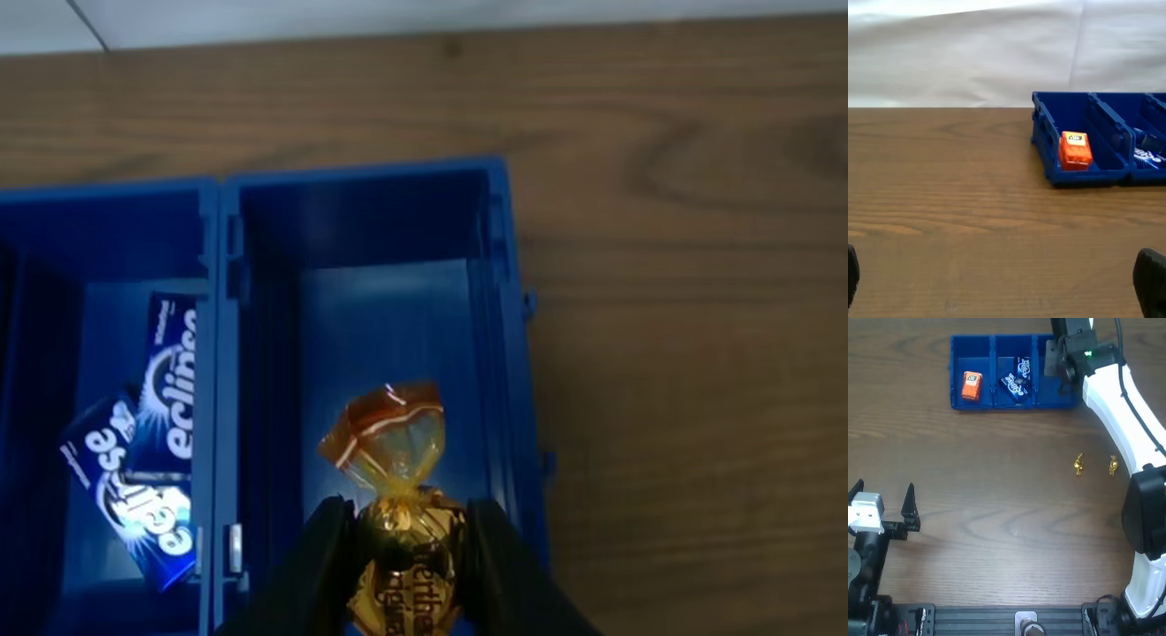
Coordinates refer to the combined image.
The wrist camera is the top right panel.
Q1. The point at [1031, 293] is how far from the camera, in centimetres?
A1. About 26.2cm.

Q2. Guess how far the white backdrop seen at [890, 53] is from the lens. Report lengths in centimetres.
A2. About 52.4cm.

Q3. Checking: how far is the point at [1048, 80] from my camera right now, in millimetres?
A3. About 584mm.

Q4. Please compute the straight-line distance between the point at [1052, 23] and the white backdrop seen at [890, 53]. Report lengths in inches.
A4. About 12.0in.

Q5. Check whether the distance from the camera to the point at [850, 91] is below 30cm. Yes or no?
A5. No.

